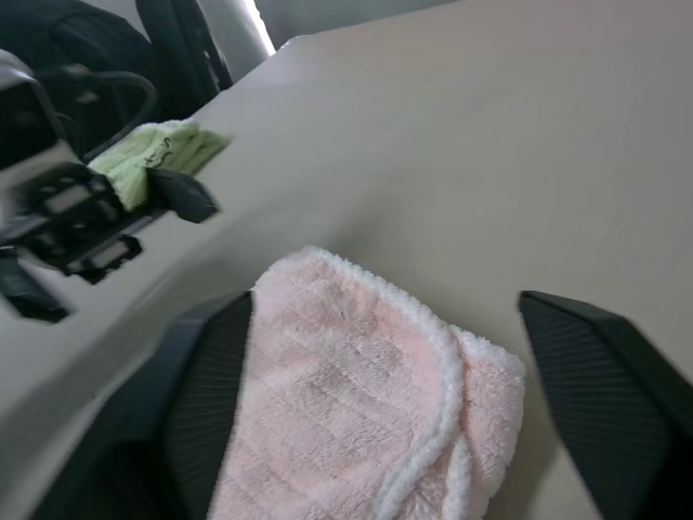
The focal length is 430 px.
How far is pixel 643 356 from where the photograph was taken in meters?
0.067

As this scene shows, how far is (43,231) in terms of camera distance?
0.760 ft

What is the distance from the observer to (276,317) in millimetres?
253

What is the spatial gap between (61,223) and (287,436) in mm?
170

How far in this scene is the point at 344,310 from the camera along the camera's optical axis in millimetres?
240

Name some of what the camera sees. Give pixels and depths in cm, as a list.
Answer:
- towel (356, 412): 20.3 cm

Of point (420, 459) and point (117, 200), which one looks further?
point (117, 200)

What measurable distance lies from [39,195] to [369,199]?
216mm

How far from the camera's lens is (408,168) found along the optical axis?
349 millimetres

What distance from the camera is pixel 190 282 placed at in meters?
0.357

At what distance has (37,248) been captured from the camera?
0.771 ft

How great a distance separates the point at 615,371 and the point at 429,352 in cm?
13.9

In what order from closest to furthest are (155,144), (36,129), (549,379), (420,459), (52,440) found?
(549,379) → (420,459) → (36,129) → (52,440) → (155,144)

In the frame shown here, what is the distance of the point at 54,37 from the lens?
76.3 centimetres

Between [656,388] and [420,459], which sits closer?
[656,388]

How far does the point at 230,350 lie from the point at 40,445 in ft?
0.993

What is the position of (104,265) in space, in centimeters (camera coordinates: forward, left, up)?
(25.7, 14.3, -0.4)

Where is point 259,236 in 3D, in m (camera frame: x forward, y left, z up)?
(0.362, 0.069, 0.020)
